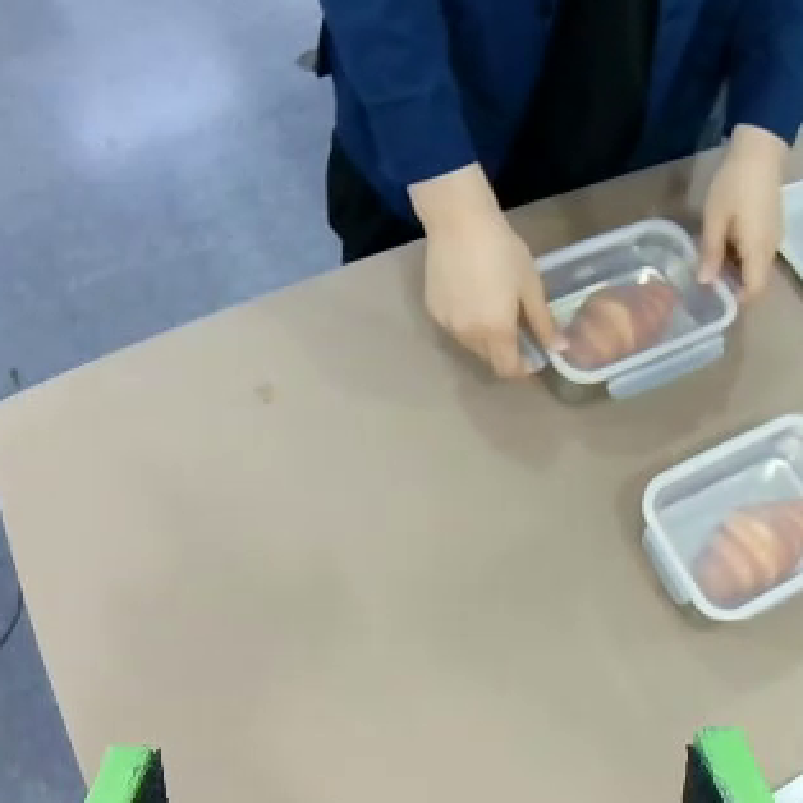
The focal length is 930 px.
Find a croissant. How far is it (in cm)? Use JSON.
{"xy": [760, 543], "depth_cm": 72.0}
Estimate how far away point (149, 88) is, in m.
2.168
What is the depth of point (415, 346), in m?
0.836
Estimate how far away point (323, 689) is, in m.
0.713
